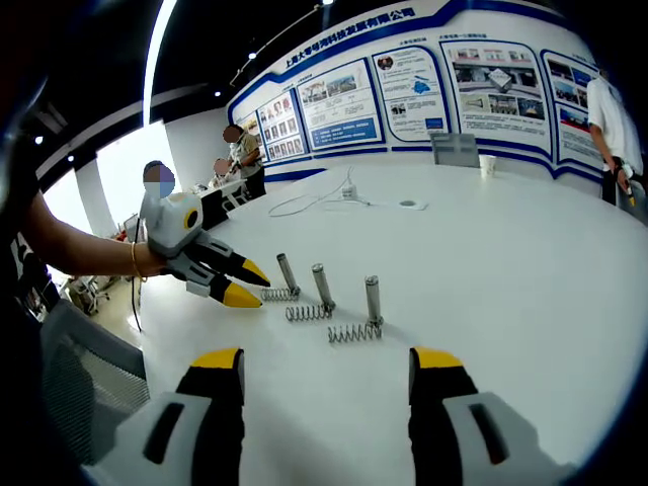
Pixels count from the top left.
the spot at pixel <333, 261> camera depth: 33cm
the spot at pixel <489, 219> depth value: 34cm
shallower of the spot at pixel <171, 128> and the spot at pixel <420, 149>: The spot at pixel <420, 149>
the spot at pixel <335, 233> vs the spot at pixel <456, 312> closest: The spot at pixel <456, 312>
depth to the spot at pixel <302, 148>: 295cm
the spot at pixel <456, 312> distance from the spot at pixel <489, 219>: 27cm
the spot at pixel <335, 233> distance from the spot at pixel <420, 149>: 199cm
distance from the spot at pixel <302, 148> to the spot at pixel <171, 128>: 305cm
